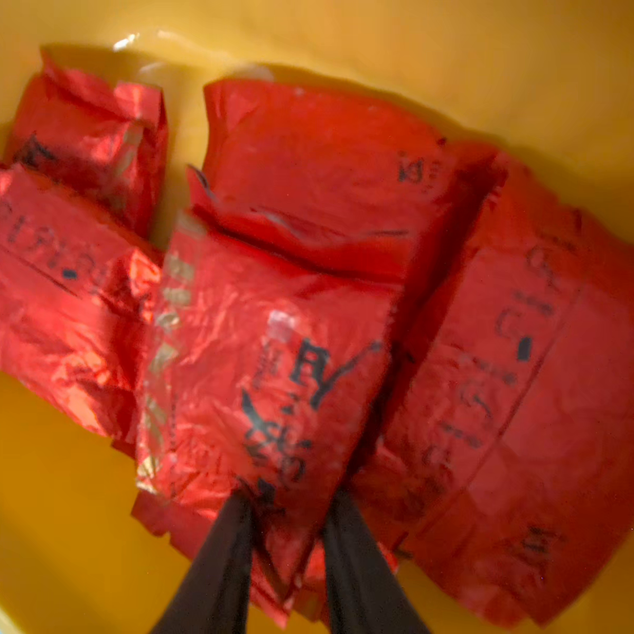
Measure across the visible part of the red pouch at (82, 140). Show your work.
Actual size ≈ 5.3 cm
Edge pixels: (15, 119), (165, 167)
Apparent size = √((165 - 15)² + (167 - 119)²) = 157 px
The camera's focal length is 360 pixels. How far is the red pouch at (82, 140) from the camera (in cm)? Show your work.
Distance from the camera = focal length × actual size / apparent size = 360 × 5.3 / 157 = 12.2 cm
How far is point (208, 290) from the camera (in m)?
0.08
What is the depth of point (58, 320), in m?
0.10
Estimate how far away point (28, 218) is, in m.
0.11
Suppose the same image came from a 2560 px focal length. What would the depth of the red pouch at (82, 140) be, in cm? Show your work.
Distance from the camera = focal length × actual size / apparent size = 2560 × 5.3 / 157 = 86.4 cm
